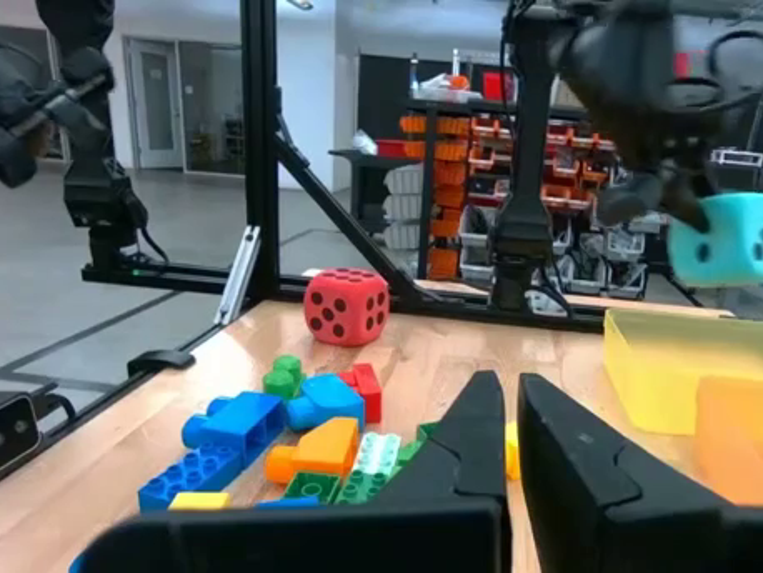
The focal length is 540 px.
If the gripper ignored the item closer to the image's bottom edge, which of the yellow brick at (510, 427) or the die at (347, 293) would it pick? The die
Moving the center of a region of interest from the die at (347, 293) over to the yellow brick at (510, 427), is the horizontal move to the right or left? Right
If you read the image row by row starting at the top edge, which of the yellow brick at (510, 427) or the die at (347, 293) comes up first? The die
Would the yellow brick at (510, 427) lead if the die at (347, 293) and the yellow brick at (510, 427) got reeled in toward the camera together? Yes
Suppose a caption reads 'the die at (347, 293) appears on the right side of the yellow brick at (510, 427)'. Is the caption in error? Yes
